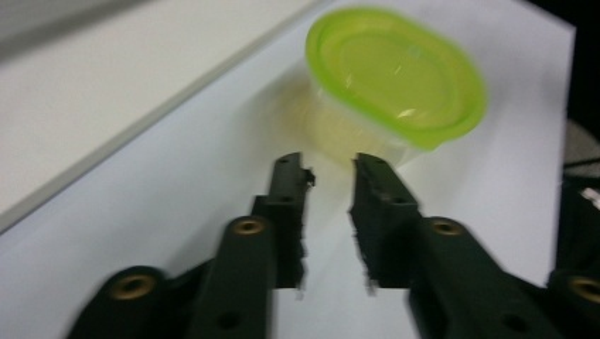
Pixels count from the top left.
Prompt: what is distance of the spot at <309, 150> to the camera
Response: 0.202 metres

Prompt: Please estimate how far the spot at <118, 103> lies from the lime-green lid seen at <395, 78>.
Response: 0.155 metres

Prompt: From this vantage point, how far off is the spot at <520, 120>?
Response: 0.270 metres

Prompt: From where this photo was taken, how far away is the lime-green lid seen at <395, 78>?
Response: 0.167 metres

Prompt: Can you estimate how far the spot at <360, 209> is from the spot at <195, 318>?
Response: 0.061 metres

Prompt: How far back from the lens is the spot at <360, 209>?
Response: 0.097 metres

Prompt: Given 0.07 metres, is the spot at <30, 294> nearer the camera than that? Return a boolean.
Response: false

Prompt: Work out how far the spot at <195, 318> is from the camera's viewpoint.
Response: 0.049 metres

